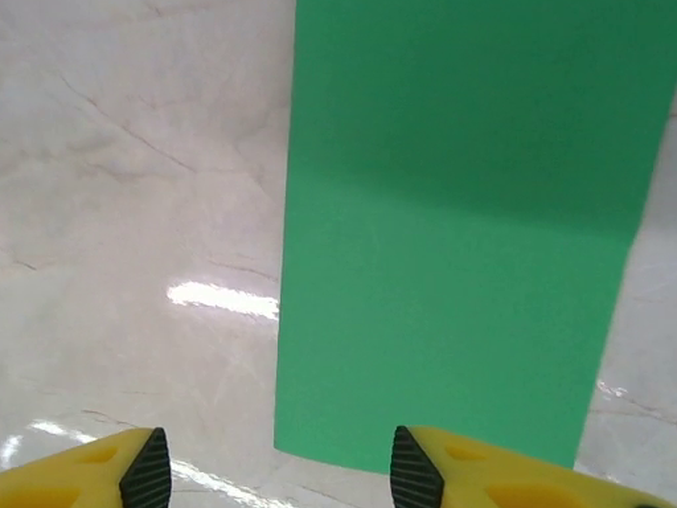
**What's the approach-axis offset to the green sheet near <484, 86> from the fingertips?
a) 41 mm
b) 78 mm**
b

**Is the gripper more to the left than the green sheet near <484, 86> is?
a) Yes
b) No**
a

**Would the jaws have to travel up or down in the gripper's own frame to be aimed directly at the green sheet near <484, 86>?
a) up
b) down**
a

